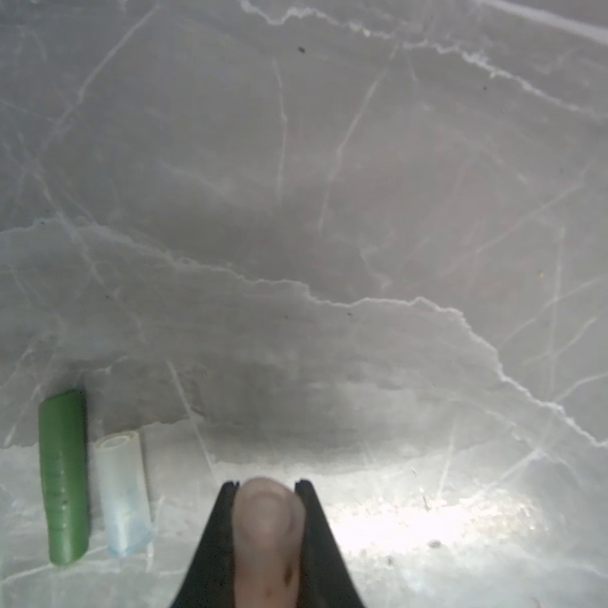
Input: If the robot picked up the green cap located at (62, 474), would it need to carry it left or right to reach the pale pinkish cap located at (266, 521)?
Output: right
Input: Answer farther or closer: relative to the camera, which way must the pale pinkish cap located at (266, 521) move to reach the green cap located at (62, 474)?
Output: farther
